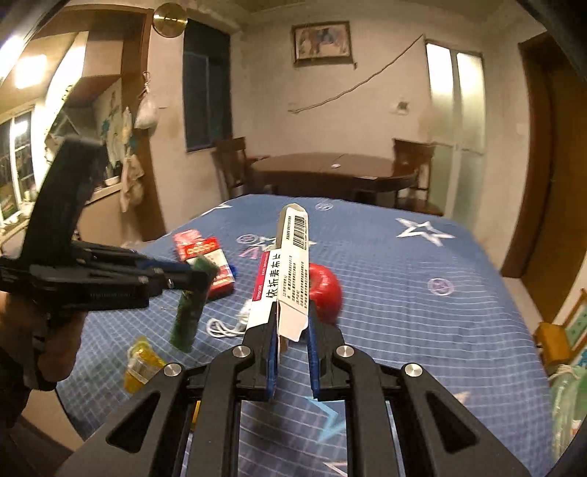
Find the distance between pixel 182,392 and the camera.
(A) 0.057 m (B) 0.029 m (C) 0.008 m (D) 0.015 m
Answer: (A)
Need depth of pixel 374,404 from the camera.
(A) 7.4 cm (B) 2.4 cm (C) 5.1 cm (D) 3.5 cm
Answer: (C)
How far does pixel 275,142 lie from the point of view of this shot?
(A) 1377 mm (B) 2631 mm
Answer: (B)
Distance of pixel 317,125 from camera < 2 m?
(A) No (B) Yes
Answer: (A)
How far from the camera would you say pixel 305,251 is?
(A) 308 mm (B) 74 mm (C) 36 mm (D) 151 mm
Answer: (D)
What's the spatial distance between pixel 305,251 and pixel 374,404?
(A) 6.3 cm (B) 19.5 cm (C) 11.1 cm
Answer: (C)
